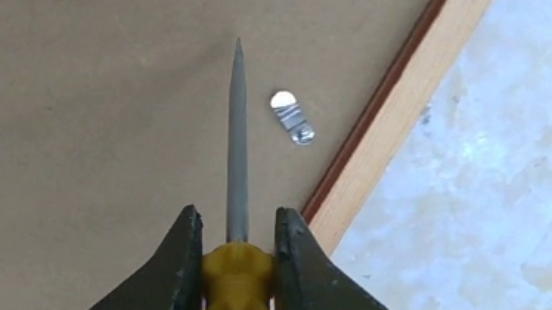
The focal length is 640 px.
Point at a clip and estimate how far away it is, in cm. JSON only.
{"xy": [291, 115], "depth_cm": 23.1}
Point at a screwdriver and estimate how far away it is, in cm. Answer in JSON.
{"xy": [238, 143], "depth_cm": 17.6}
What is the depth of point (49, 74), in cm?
21.6
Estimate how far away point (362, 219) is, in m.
0.260
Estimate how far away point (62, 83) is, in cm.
21.8
